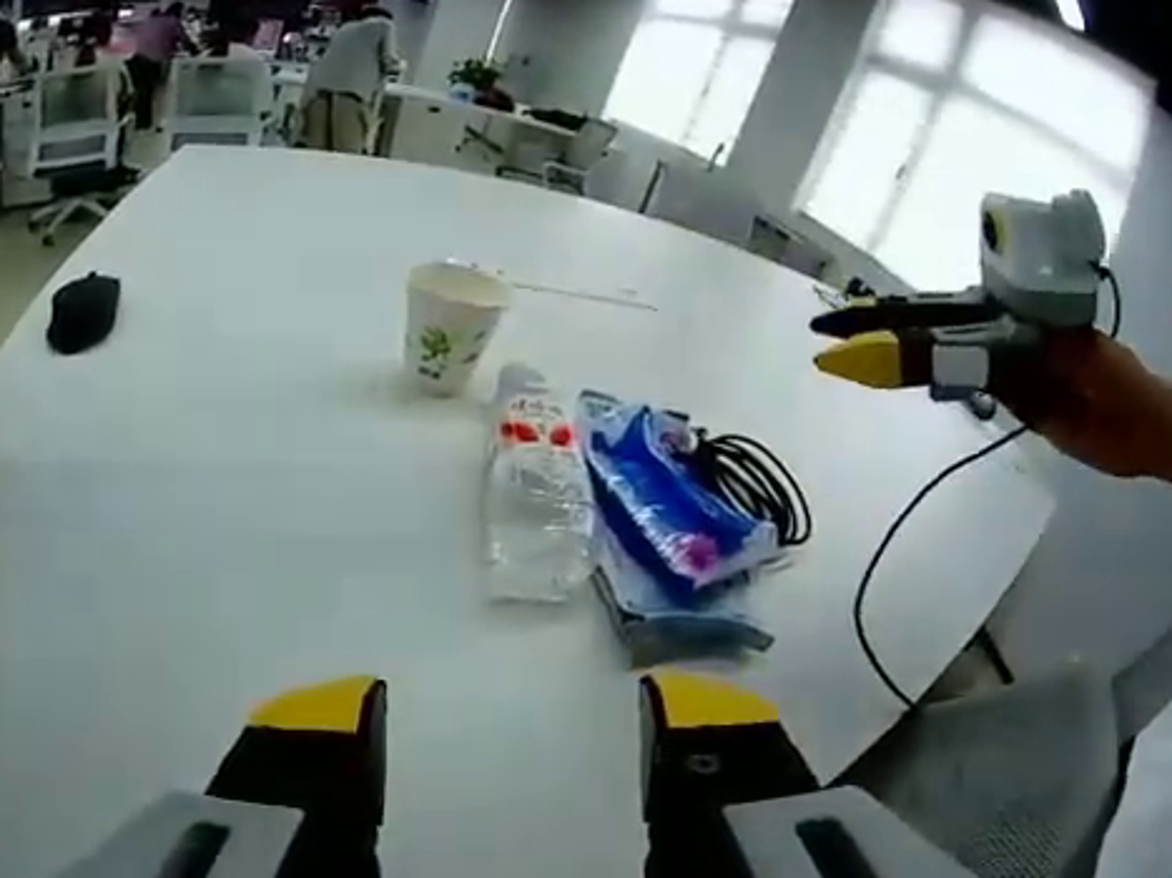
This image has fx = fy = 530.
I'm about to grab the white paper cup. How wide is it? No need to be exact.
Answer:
Approximately 6 centimetres
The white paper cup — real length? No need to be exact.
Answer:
Approximately 9 centimetres
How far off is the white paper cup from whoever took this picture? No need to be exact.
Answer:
Approximately 33 centimetres
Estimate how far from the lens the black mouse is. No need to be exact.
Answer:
Approximately 29 centimetres
